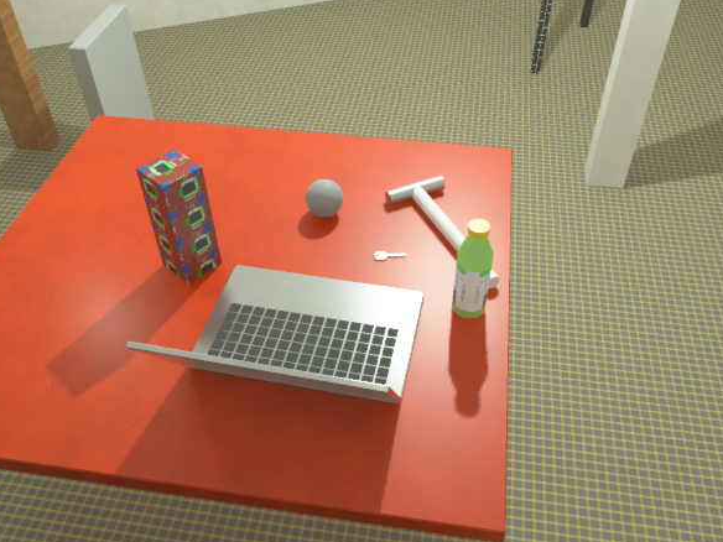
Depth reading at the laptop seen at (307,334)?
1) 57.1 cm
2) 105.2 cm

2

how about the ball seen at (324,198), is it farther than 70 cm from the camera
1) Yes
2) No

1

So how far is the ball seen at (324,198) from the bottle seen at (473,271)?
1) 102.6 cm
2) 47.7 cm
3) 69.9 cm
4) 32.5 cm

4

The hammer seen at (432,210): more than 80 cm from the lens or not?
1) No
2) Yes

2

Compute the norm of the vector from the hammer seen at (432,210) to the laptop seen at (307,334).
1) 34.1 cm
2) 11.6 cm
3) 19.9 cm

1

